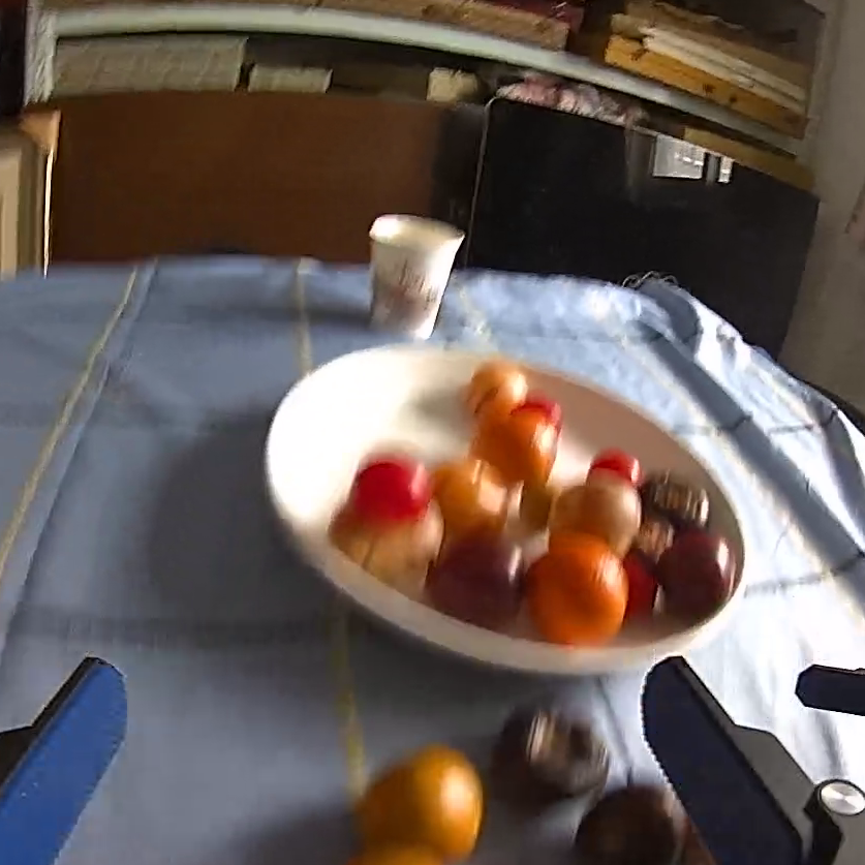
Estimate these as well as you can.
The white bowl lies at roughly 15 inches from the camera.
